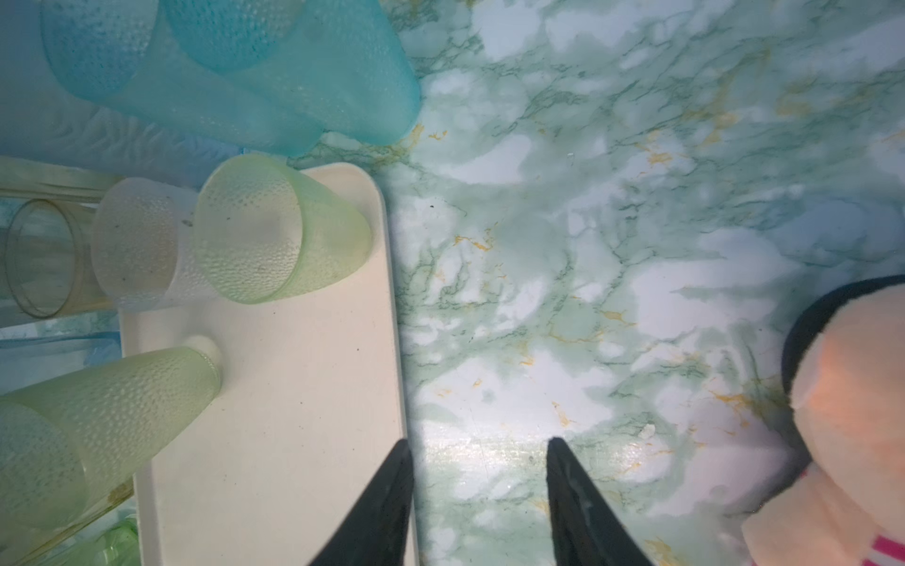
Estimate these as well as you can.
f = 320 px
Which horizontal direction does the pale blue tumbler at pixel 316,54 take toward the plush toy in this image, right or left? -> right
What camera-frame translation would place the pale blue tumbler at pixel 316,54 exactly where the pale green tumbler at pixel 281,238 is (left/right, up/down, forward/back)? -> 3.2 cm left, 6.9 cm down and 2.8 cm forward
To land on the plush toy, should the pale blue tumbler at pixel 316,54 move up or down on screen? -> down
